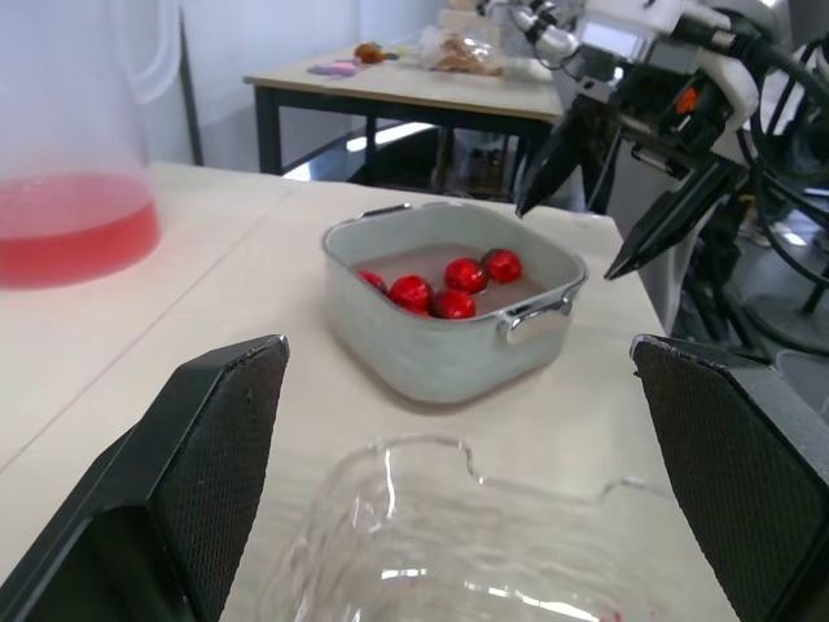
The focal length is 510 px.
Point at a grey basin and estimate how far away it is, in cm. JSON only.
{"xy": [428, 368], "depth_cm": 30.2}
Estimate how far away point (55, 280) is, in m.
0.412
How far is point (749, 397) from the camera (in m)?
0.068
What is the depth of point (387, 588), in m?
0.225
